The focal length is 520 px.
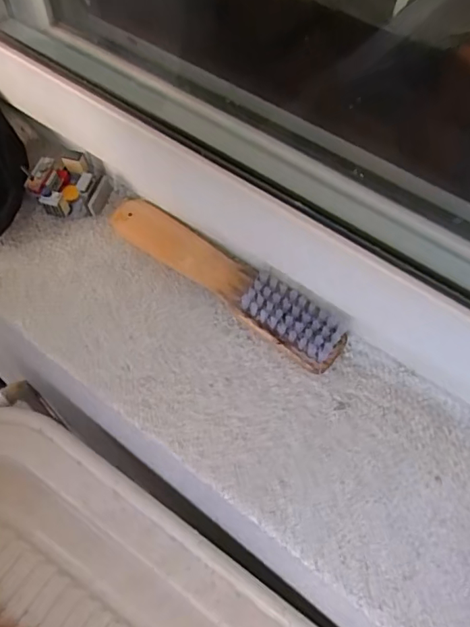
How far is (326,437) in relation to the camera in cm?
34.9

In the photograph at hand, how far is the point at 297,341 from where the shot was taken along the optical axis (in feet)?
1.173

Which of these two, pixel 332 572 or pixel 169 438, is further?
pixel 169 438

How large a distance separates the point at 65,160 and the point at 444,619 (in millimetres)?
410

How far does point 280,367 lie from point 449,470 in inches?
4.98

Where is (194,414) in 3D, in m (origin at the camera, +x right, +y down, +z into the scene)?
(-0.028, 0.069, 0.358)

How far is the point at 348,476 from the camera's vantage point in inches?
13.15

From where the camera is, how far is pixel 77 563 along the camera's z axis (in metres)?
0.488

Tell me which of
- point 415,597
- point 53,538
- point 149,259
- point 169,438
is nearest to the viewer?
point 415,597

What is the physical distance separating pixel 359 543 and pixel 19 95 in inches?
15.98

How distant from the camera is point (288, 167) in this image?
31.7cm

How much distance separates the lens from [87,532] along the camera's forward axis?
1.634ft

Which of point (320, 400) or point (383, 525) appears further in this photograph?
point (320, 400)

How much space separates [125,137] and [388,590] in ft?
1.074

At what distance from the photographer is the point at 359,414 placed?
354mm

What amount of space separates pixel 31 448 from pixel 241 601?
0.221 meters

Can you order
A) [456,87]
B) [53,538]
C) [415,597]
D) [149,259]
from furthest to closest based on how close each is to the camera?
[456,87], [53,538], [149,259], [415,597]

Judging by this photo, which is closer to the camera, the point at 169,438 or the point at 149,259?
the point at 169,438

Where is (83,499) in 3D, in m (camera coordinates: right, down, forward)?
(-0.131, 0.160, 0.455)

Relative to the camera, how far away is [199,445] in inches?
13.72

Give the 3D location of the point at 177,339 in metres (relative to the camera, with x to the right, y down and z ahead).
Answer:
(-0.042, 0.019, 0.381)

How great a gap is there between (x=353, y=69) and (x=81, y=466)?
2.241 feet

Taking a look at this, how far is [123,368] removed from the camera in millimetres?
373
